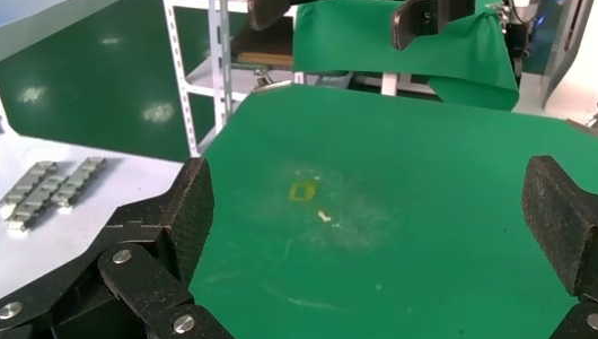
What's the camera's distance to pixel (x=430, y=274)? Tell me briefly. -> From the lens, pixel (x=430, y=274) is about 55.1 centimetres away.
Pixel (x=332, y=41) — depth? Tell me briefly. -> In camera coordinates, pixel (x=332, y=41) has a depth of 151.8 centimetres.
Please tell me whether pixel (x=165, y=89) or pixel (x=518, y=304) is farther from the camera. Tell me briefly. -> Measured from the camera, the farther of pixel (x=165, y=89) and pixel (x=518, y=304) is pixel (x=165, y=89).
Say how much deeper pixel (x=420, y=103) sits than pixel (x=295, y=279). Tell me briefly. -> Relative to the camera, pixel (x=420, y=103) is deeper than pixel (x=295, y=279) by 31.8 centimetres.
